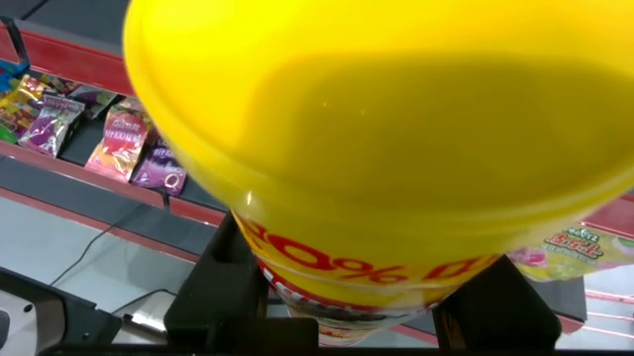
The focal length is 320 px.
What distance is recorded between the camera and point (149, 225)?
1.055 meters

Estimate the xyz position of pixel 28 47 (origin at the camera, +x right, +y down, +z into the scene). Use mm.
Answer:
(-300, -136, 338)

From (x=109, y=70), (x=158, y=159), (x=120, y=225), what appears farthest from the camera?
(x=120, y=225)

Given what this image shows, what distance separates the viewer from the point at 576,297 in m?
0.638

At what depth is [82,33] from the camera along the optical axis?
0.328m

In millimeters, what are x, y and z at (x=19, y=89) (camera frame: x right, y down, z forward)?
(-719, -217, 786)

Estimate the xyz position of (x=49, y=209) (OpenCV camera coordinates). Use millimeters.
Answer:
(-915, 103, 1109)

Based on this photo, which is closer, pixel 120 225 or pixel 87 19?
pixel 87 19

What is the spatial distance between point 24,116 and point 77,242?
0.526 m

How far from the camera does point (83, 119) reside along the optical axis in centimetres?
76.6

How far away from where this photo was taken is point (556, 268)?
60.9 centimetres

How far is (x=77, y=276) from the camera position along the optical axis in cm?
108.0

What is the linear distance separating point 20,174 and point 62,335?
1121 mm

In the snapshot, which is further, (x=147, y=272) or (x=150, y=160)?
(x=147, y=272)

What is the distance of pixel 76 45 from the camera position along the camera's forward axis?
0.319m

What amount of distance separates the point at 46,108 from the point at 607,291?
1679mm

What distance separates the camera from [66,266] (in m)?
1.091

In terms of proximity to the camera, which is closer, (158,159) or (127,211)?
(158,159)

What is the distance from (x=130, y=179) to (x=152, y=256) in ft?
1.614

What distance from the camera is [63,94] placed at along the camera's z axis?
79.3 cm

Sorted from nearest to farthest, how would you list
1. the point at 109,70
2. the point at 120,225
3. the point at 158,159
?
the point at 109,70
the point at 158,159
the point at 120,225

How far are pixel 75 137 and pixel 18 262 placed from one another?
26.58 inches

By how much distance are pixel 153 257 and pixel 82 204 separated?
0.953 ft
